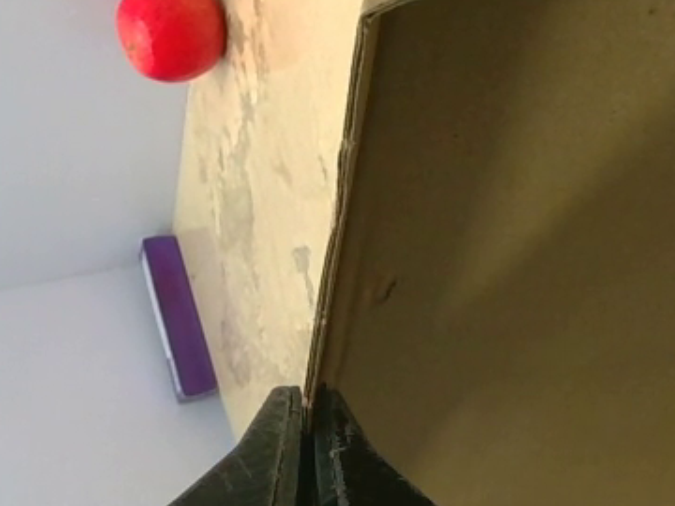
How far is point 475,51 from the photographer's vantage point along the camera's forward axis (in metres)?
0.126

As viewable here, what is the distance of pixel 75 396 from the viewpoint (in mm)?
801

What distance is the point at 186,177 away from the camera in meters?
0.750

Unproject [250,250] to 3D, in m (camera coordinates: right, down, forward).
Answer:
(-0.071, -0.002, 0.602)

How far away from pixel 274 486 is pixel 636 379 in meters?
0.122

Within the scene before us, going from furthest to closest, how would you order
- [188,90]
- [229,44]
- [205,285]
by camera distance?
[205,285], [188,90], [229,44]

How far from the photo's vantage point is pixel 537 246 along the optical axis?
0.508 feet

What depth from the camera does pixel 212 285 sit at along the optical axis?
2.422 feet

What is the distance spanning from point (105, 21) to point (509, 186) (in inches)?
20.59

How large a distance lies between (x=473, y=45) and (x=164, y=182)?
695 millimetres

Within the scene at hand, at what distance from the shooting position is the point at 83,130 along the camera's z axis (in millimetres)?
679

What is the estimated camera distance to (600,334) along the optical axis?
0.563 feet

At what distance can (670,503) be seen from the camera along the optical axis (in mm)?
218

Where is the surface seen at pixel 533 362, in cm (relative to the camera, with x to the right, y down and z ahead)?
(4.6, 2.6, 17.4)

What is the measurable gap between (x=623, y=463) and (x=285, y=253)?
1.151 feet

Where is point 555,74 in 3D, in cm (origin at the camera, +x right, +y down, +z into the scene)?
(3.8, -3.1, 13.2)

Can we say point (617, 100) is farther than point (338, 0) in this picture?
No

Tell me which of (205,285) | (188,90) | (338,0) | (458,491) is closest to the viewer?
(458,491)

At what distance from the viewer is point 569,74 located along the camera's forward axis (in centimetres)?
13.2

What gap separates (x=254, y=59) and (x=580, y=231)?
397 millimetres

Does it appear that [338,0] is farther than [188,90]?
No

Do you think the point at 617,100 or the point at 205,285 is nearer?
the point at 617,100

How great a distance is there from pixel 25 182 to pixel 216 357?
261mm
